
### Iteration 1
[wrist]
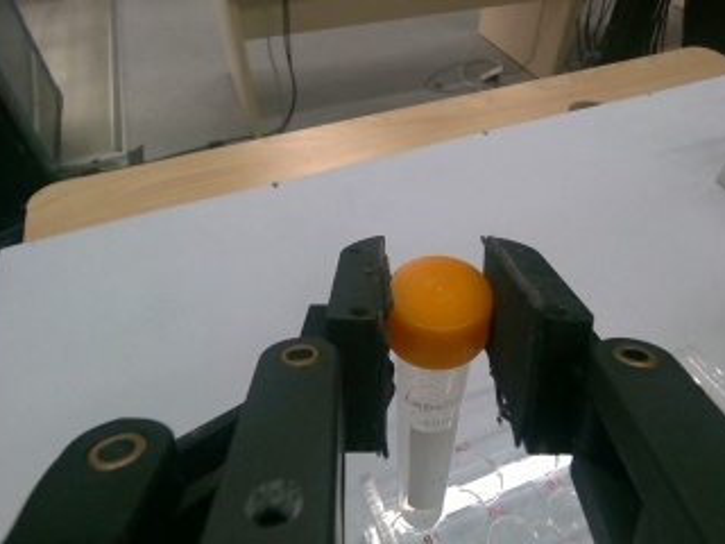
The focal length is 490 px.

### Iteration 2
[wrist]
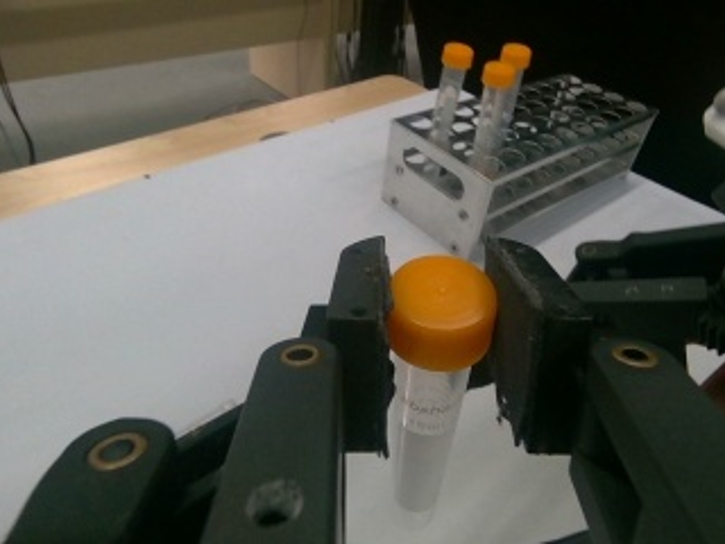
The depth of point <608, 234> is 413 millimeters.
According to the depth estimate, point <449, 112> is 376 millimeters from the camera.
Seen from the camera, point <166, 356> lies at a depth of 288 millimeters.
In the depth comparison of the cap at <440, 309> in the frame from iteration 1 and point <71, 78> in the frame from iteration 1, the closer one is the cap at <440, 309> in the frame from iteration 1.
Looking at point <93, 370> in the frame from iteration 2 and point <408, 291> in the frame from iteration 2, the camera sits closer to point <408, 291> in the frame from iteration 2.
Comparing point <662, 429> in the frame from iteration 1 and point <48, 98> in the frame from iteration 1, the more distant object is point <48, 98> in the frame from iteration 1.
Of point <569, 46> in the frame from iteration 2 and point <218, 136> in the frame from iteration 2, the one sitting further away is point <569, 46> in the frame from iteration 2.
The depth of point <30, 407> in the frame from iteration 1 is 276 millimeters.
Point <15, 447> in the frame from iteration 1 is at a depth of 261 millimeters.
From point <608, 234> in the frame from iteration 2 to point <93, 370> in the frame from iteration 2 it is 394 millimeters.
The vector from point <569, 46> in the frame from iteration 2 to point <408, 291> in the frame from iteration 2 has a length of 1186 millimeters.
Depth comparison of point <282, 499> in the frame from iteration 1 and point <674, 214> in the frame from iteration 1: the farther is point <674, 214> in the frame from iteration 1.
